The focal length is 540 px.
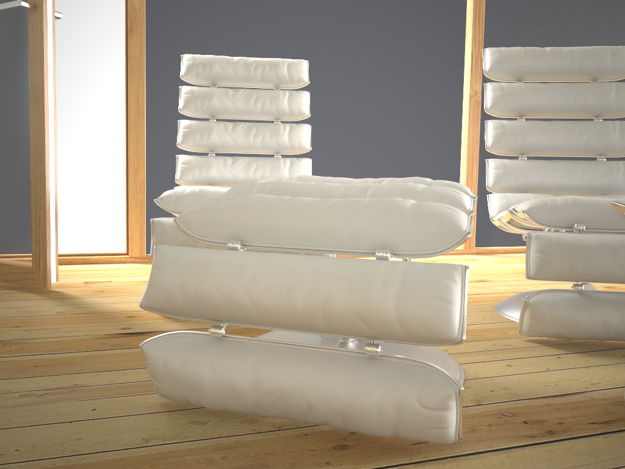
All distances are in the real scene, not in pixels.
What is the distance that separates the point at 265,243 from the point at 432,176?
2.28m

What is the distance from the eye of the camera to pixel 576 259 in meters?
1.36

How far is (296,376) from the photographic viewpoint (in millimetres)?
880

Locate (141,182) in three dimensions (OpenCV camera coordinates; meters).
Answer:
(-0.83, -0.17, 2.64)

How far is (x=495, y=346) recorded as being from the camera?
1.42 m

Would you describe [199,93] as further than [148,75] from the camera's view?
No

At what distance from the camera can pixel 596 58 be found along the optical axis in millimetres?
2056

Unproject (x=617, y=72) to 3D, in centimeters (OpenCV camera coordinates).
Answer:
(117, -56, 207)

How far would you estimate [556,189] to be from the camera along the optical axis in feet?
6.45

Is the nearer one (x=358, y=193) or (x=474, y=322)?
(x=358, y=193)

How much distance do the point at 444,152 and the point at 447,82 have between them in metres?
0.40

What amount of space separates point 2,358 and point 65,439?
0.49 m

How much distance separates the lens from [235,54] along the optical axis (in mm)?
2750

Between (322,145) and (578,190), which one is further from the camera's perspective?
(322,145)

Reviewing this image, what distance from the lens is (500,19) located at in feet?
10.5

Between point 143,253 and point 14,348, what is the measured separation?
135cm

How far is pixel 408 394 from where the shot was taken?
0.82m

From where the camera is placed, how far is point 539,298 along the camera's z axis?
143cm

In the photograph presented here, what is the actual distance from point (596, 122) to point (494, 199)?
485mm

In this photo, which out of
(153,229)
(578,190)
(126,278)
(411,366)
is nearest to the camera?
(411,366)

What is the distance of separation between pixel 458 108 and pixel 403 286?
8.37ft

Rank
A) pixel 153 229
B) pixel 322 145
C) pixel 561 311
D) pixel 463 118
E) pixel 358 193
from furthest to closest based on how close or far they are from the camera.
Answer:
pixel 463 118, pixel 322 145, pixel 153 229, pixel 561 311, pixel 358 193

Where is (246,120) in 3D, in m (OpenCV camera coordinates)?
(-0.34, -0.50, 2.79)
